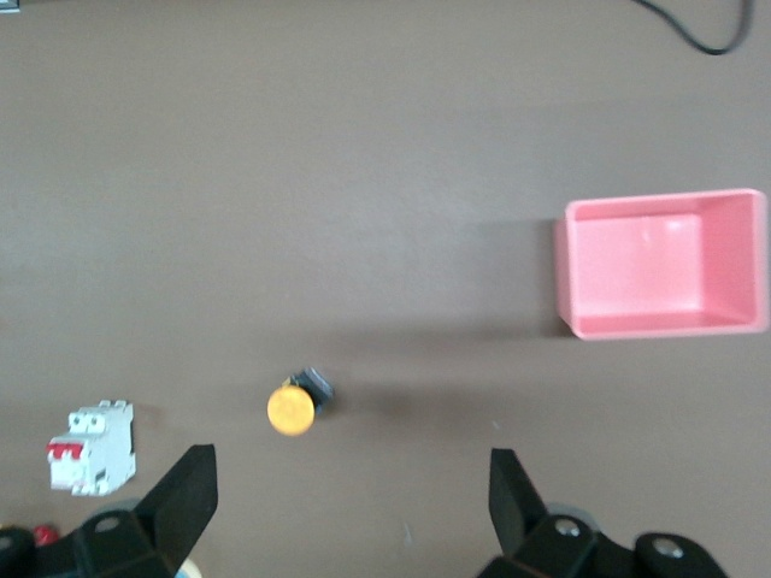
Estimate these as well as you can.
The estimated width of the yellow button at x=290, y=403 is 3.8 cm.
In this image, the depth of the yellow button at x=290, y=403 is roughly 38.1 cm.
